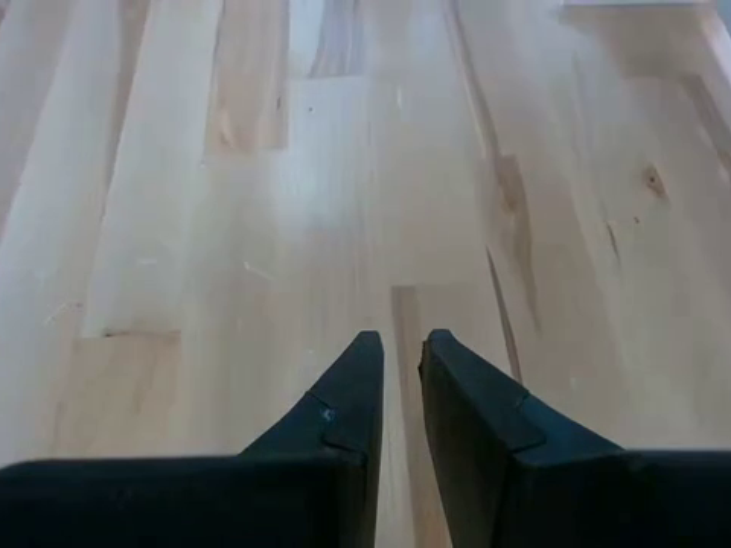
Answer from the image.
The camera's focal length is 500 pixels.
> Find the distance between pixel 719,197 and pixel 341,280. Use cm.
~17.7 cm
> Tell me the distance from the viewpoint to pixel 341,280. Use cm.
Roughly 21.2 cm from the viewpoint.
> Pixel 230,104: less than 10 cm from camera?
No
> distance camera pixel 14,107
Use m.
I'd estimate 0.269 m.
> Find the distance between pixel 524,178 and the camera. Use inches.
9.2 in from the camera.
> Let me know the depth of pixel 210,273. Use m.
Its depth is about 0.217 m.
